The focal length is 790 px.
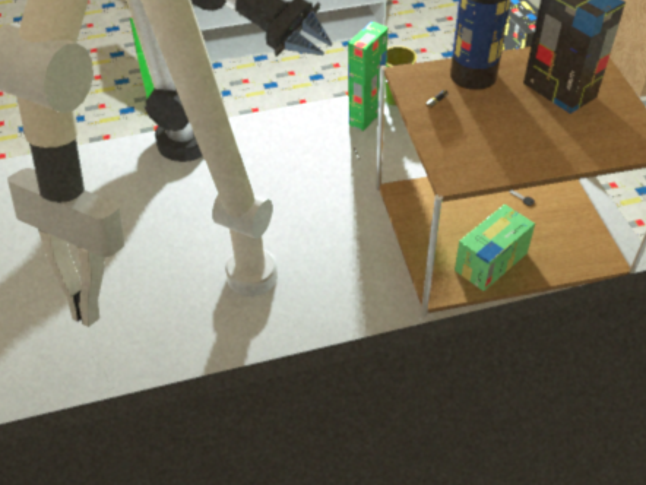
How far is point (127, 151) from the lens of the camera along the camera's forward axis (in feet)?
5.21

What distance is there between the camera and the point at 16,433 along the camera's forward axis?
68.7cm

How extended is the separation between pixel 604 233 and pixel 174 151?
811 millimetres

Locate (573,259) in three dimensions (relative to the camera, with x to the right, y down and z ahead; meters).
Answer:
(0.433, 0.029, 1.360)

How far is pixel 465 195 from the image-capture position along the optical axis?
1109 millimetres

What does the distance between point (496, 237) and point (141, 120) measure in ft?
6.13

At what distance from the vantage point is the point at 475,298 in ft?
4.29

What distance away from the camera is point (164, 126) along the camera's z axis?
4.957ft

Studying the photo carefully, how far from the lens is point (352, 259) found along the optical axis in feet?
4.55

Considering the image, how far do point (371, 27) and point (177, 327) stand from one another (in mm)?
671

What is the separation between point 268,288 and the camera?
1335 mm

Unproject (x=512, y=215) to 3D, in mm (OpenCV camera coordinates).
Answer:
(318, -46, 1328)

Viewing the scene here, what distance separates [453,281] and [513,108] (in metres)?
0.30

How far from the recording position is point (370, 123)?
1623mm

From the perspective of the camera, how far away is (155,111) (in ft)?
4.88

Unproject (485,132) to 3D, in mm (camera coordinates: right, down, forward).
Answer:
(244, -165, 1189)
